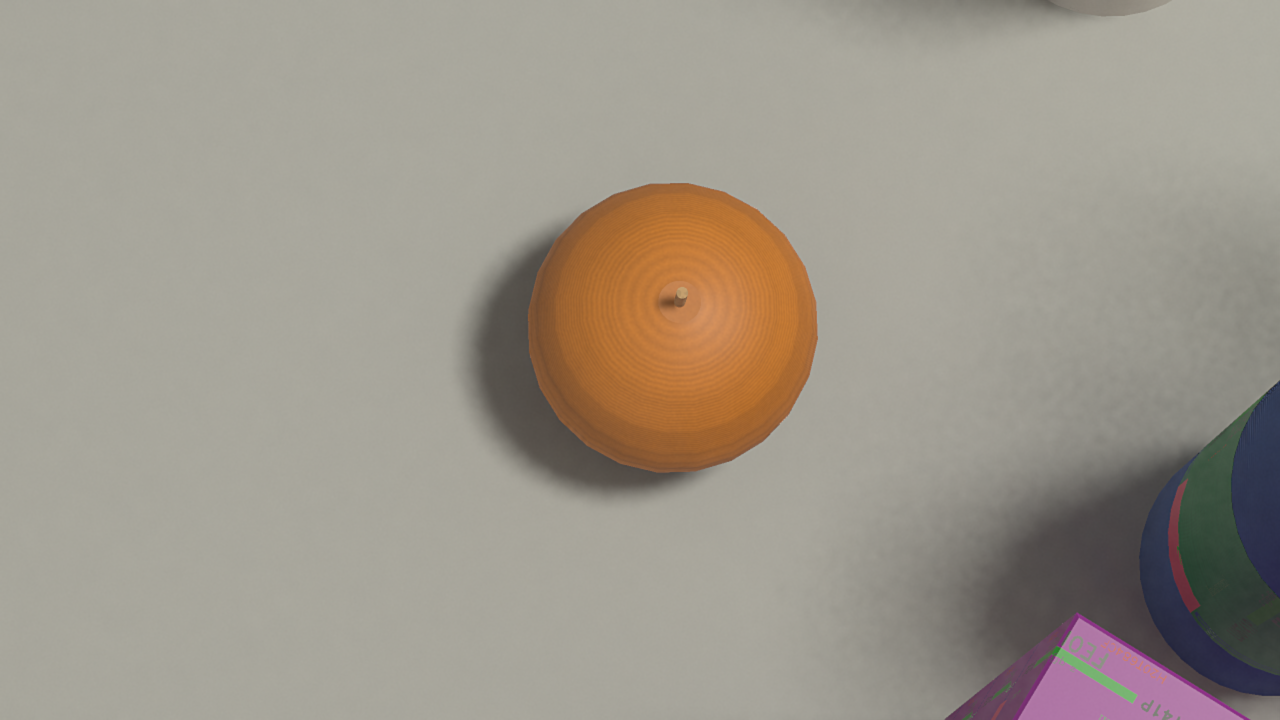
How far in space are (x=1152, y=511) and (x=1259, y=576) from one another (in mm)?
112

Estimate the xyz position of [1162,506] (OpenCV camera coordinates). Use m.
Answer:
(0.117, 0.033, 0.941)

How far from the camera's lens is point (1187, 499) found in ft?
2.956

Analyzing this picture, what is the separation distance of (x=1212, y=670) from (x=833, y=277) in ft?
0.409

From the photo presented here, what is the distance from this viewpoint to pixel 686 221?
914mm

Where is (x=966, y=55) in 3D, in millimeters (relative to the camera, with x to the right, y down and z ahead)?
(76, -71, 980)

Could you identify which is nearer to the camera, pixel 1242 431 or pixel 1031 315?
pixel 1242 431

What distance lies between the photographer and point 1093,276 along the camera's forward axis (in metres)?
0.972

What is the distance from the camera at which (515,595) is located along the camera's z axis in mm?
953

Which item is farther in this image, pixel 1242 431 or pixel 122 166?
pixel 122 166

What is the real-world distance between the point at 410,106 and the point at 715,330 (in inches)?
4.29

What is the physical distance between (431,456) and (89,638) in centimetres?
8.7

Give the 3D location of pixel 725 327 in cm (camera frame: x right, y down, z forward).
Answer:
(1.8, -0.7, 90.6)

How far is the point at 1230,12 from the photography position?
0.985m

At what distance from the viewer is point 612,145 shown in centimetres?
97.2

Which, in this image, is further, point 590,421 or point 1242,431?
point 590,421

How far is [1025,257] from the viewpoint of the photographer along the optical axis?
0.972 meters

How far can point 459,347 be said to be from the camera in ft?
3.157

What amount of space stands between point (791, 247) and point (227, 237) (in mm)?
133

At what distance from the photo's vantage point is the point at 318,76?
0.972 metres

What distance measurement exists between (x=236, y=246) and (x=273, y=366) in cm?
2.9
